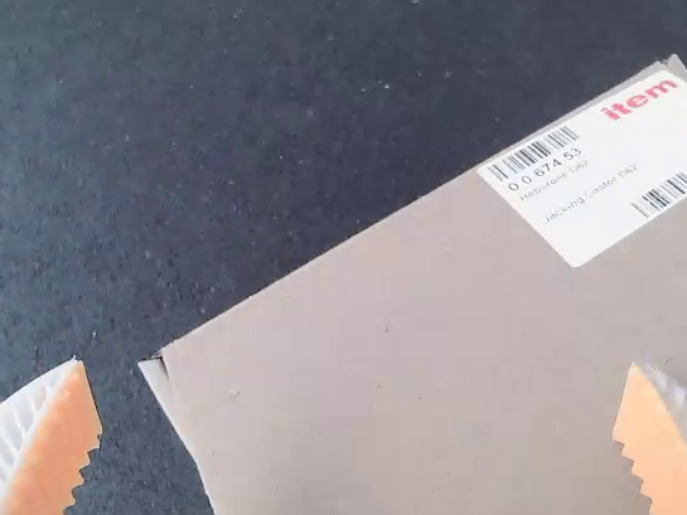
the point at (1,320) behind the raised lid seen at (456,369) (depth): 10.5 centimeters
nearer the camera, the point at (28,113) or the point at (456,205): The point at (456,205)
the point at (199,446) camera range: 16.1 centimeters
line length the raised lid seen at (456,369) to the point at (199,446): 6.4 centimeters
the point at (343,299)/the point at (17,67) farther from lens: The point at (17,67)
